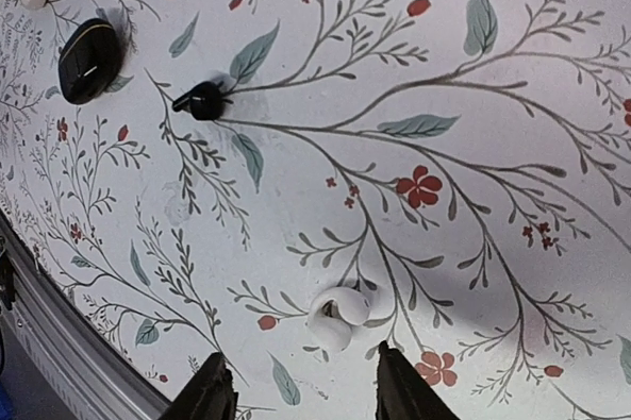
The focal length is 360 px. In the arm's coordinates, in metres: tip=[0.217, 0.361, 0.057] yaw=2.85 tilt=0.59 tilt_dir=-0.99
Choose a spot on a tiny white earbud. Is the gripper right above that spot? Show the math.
Tiny white earbud: pixel (338, 308)
Going straight down, the gripper lands at: (356, 309)
Offset right in the image ≈ -0.007 m
Offset up in the image ≈ 0.000 m
Image right, in the arm's axes = (cos(yaw), sin(yaw)) = (cos(2.85), sin(2.85)) = (-0.958, 0.287)
Image up, in the arm's axes = (-sin(yaw), cos(yaw)) = (-0.287, -0.958)
Move = offset right × image right + offset up × image up = -0.007 × (-0.958, 0.287) + 0.000 × (-0.287, -0.958) = (0.007, -0.002) m
Goal = tip + move = (0.217, 0.361) + (0.007, -0.002) = (0.224, 0.359) m
Length of the move = √(0.007² + (-0.002)²) = 0.007 m
Lined up (within 0.02 m)? 0.007 < 0.02, so yes
